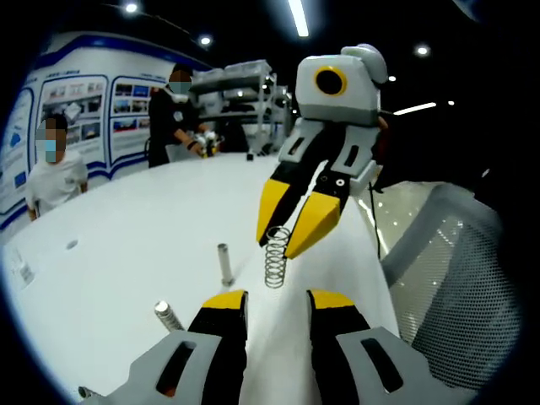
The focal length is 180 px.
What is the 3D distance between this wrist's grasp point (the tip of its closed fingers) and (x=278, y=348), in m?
0.08

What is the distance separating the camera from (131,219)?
33.6cm

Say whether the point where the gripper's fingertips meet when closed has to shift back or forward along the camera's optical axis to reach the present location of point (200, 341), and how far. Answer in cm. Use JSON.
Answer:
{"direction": "back", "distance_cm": 6.6}

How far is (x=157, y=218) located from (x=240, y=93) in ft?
12.40

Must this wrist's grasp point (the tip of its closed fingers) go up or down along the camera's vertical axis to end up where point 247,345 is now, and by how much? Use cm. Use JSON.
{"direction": "down", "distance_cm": 7.3}

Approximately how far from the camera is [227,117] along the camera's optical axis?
217.6 cm

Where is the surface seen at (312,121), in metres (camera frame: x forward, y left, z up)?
(0.159, -0.038, 0.084)

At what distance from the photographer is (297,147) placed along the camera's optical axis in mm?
150

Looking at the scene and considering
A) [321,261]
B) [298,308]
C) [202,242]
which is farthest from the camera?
[202,242]

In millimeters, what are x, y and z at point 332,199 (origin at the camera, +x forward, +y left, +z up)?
(109, -38, 5)

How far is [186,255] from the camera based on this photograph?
25.2 centimetres

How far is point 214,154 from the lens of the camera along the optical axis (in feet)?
4.81

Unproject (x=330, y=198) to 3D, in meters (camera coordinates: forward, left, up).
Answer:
(0.110, -0.036, 0.005)

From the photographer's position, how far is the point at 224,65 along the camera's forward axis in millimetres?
2946

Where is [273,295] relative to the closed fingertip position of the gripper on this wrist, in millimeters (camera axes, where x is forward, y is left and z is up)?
(80, 3, -47)

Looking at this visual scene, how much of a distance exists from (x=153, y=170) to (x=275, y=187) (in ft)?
3.67

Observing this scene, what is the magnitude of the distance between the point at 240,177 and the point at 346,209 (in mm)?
450

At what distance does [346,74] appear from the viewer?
0.10 metres

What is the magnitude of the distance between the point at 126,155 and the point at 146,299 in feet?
7.53

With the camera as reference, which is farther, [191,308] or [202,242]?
[202,242]

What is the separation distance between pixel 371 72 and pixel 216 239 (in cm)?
32.1

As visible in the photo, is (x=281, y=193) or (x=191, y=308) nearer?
(x=281, y=193)

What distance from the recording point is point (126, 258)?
0.22 m

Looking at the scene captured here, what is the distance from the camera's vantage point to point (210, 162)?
1.12 m

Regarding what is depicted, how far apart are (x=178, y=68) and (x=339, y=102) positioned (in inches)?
64.57

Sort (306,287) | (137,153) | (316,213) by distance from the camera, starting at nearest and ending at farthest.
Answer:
(316,213) → (306,287) → (137,153)

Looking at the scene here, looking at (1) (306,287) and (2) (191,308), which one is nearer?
(2) (191,308)
